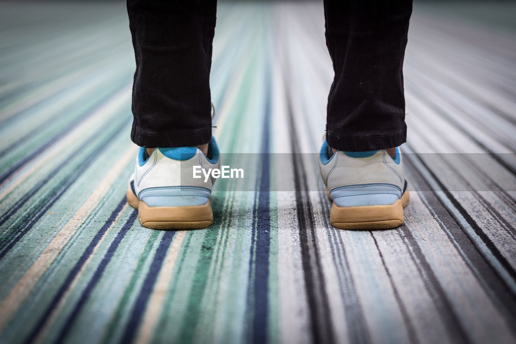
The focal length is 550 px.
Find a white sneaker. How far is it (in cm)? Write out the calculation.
Location: (173, 187)
Endpoints: (139, 218), (217, 147)
Span in the image = sqrt((217 - 139)**2 + (218 - 147)**2) = 105 px
Physical span ~ 11.3 cm
Distance from the camera = focal length * physical span / span in the image = 550 * 11.3 / 105 = 59.2 cm
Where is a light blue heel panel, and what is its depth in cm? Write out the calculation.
Location: (174, 196)
Endpoints: (138, 197), (209, 196)
Span in the image = sqrt((209 - 138)**2 + (197 - 196)**2) = 71 px
Physical span ~ 7.6 cm
Distance from the camera = focal length * physical span / span in the image = 550 * 7.6 / 71 = 58.9 cm
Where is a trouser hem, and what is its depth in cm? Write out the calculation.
Location: (366, 142)
Endpoints: (328, 144), (405, 140)
Span in the image = sqrt((405 - 328)**2 + (144 - 140)**2) = 77 px
Physical span ~ 8.0 cm
Distance from the camera = focal length * physical span / span in the image = 550 * 8.0 / 77 = 57.1 cm
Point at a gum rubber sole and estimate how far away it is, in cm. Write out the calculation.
Location: (171, 215)
Endpoints: (129, 204), (213, 220)
Span in the image = sqrt((213 - 129)**2 + (220 - 204)**2) = 86 px
Physical span ~ 9.2 cm
Distance from the camera = focal length * physical span / span in the image = 550 * 9.2 / 86 = 58.8 cm
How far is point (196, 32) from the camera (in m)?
0.55
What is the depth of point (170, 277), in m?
0.51
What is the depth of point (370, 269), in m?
0.52
